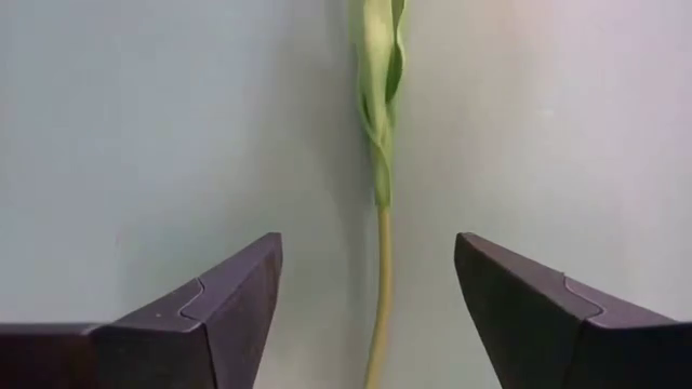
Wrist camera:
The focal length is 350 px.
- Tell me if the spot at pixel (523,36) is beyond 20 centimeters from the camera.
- No.
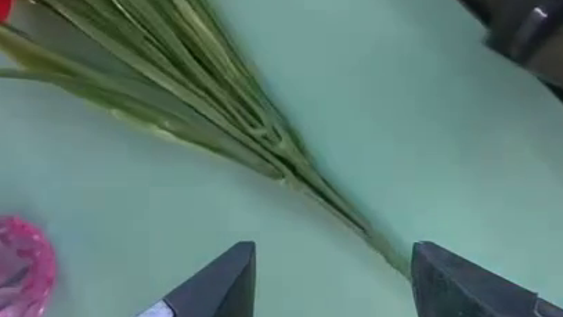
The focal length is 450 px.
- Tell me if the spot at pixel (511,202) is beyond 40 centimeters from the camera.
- No.
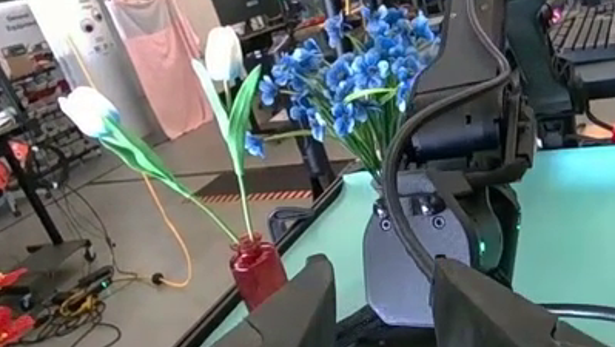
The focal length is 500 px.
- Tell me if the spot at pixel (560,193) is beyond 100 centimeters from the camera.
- No.
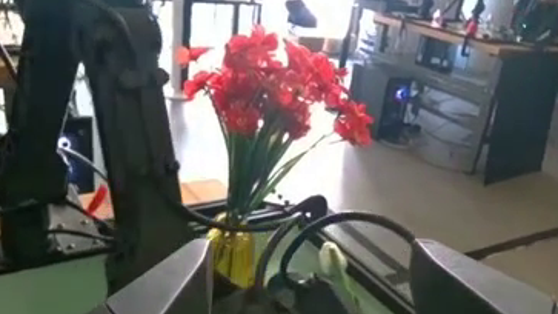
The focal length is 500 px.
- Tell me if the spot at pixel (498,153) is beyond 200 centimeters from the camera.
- Yes.
